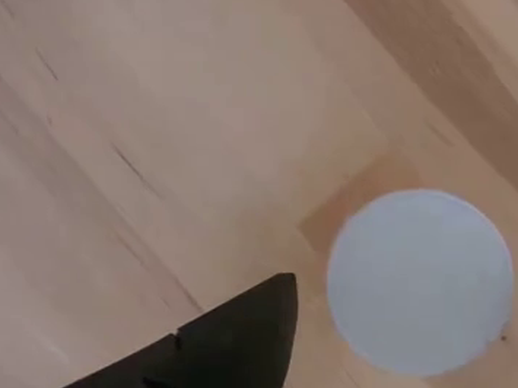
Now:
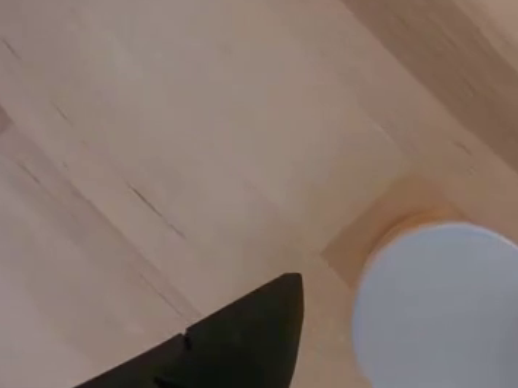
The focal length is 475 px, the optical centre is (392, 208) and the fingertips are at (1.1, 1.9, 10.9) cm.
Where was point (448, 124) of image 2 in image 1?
[427, 110]
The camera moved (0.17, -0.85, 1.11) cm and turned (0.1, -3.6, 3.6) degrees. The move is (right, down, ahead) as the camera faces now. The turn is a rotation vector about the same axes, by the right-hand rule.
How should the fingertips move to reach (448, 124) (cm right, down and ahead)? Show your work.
In image 1: (427, 110)
Lens distortion: small
Corrected for the turn = (427, 110) rotated by (-0.1, 3.6, -3.6) degrees = (451, 107)
Parallax in y = 107 - 124 = -17 px
Pixels from centre = 107 - 208 = -101 px
Depth = (focal length * move down - pixels from centre * move ahead) / parallax = (475 * (-0.85) - (-101) * 1.11) / (-17) = (-403.75 - (-112.11)) / (-17) = -291.64 / (-17) = 17.2 cm
Right of the camera = (x - centre x) * depth / focal length = (448 - 392) * 17.2 / 475 = 2.0 cm
Down from the camera = (y - centre y) * depth / focal length = (124 - 208) * 17.2 / 475 = -3.0 cm
Offset = (right, down, depth) - fingertips = (2.0, -3.0, 17.2) - (1.1, 1.9, 10.9) = (0.9, -4.9, 6.3) cm
Between the fingers? no
